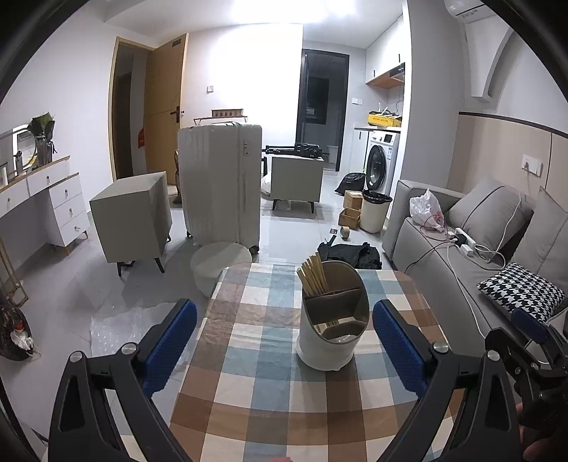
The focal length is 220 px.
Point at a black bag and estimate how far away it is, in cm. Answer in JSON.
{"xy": [351, 254], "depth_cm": 118.7}
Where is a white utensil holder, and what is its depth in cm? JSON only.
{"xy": [332, 341], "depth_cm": 30.9}
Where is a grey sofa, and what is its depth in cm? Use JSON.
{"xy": [438, 269], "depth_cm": 73.6}
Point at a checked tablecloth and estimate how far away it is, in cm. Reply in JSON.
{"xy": [255, 391], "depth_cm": 31.0}
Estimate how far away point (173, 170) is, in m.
2.466
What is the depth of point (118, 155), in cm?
274.3
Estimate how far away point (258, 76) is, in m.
2.186
